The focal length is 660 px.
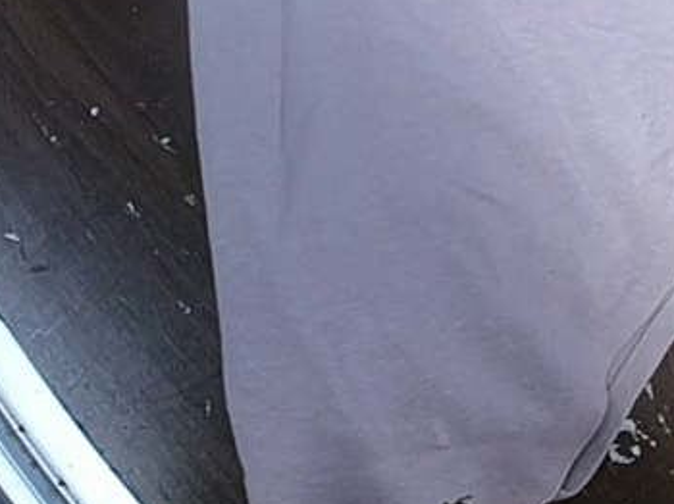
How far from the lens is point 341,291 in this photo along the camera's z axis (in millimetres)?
155

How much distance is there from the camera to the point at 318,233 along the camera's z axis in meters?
0.157

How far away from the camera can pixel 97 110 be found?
156 mm

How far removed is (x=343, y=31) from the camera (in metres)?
0.167

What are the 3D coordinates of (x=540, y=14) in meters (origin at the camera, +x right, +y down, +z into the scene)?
(0.058, -0.067, 0.170)

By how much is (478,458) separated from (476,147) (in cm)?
7.9

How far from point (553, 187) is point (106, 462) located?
13.2 cm

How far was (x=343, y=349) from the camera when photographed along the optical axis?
0.153 m

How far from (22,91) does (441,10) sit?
116mm

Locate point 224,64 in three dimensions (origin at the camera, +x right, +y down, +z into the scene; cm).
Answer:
(-2.9, -4.8, 16.1)

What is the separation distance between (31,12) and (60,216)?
0.060 m

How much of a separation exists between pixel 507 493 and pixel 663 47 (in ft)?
0.437

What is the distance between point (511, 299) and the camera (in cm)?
16.0

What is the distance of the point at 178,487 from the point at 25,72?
0.112 metres

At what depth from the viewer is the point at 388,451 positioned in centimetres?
15.0

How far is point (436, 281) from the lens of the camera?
0.520 feet

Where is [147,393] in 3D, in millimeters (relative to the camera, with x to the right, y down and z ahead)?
(-44, 33, 146)

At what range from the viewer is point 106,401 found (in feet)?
0.475
